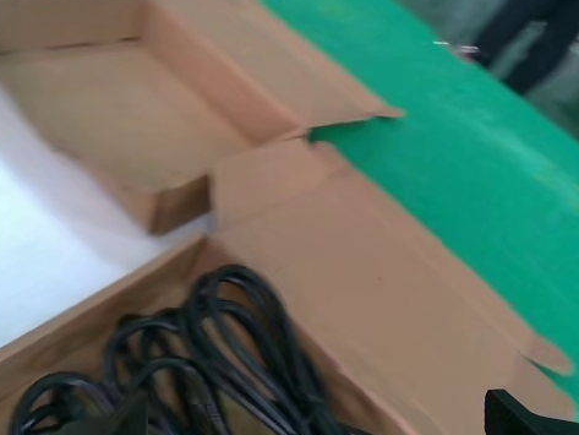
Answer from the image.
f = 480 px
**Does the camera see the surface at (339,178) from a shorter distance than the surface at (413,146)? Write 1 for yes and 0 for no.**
1

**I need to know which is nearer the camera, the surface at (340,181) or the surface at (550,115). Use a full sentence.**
Weighing the surface at (340,181) against the surface at (550,115) for camera distance, the nearer is the surface at (340,181).

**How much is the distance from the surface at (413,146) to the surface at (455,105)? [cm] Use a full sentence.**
The straight-line distance between the surface at (413,146) and the surface at (455,105) is 18.5 cm.

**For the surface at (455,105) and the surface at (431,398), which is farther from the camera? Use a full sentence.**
In terms of distance to the camera, between the surface at (455,105) and the surface at (431,398) the larger belongs to the surface at (455,105).

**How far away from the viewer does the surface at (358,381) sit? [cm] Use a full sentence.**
In camera coordinates, the surface at (358,381) has a depth of 29.8 cm.

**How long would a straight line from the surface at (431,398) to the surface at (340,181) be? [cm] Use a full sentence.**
From the surface at (431,398) to the surface at (340,181) it is 21.7 cm.

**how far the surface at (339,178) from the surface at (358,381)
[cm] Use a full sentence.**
The surface at (358,381) lies at a distance from the surface at (339,178) of about 22.0 cm.

